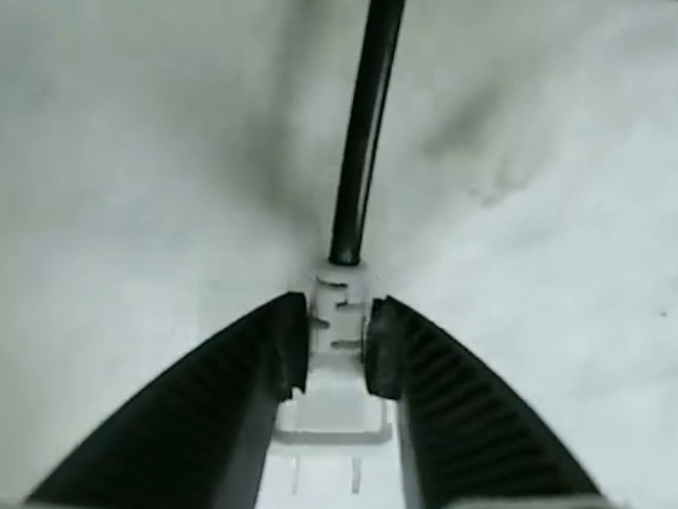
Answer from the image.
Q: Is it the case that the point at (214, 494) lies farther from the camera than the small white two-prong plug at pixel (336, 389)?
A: No.
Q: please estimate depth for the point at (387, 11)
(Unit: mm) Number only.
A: 104
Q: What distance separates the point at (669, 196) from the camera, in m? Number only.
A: 0.134
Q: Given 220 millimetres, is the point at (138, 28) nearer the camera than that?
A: Yes.
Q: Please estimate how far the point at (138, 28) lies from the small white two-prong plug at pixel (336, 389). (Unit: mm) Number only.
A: 75
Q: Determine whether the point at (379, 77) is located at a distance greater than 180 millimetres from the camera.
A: No.
